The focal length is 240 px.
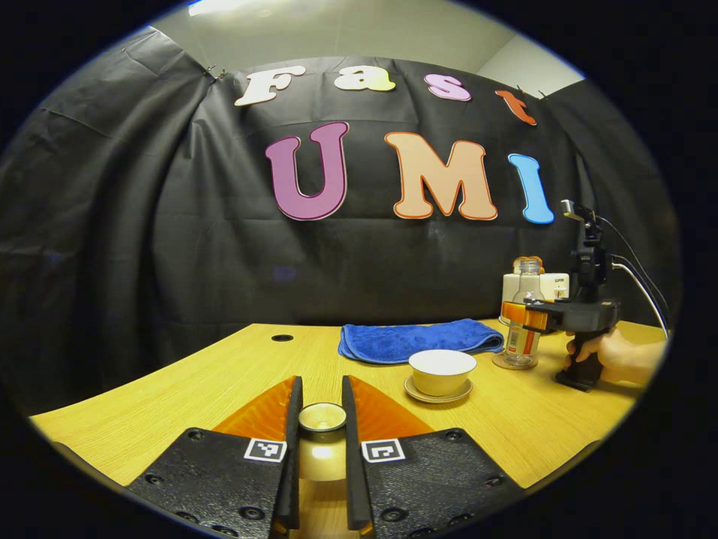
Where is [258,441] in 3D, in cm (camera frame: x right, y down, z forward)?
(-3.4, 7.4, 6.2)

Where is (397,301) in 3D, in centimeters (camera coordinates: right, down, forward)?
(10.9, 9.9, 65.6)

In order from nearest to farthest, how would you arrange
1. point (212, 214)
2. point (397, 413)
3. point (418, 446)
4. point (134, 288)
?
point (418, 446)
point (397, 413)
point (134, 288)
point (212, 214)

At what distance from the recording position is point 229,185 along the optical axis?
617mm

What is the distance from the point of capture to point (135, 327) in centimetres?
39.4

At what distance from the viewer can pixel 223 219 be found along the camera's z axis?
0.616m

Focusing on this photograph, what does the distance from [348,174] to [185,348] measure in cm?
73.7

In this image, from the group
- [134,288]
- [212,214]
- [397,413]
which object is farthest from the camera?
[212,214]

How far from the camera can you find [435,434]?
0.069m

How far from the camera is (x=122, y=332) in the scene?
350 millimetres

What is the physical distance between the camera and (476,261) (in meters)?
0.646

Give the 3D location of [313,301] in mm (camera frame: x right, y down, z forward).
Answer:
(-125, 101, 651)

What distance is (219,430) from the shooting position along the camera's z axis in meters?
0.068

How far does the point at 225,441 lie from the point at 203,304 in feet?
2.092

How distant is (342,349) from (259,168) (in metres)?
0.629

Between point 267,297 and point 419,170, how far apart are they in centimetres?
60.5

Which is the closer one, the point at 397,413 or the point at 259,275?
the point at 397,413

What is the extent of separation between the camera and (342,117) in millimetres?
639

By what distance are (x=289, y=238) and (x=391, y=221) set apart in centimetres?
28.9

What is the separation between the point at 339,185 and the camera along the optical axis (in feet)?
1.855

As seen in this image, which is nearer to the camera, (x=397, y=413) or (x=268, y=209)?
(x=397, y=413)

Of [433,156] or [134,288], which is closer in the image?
[134,288]

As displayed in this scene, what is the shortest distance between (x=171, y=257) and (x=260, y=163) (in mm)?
418
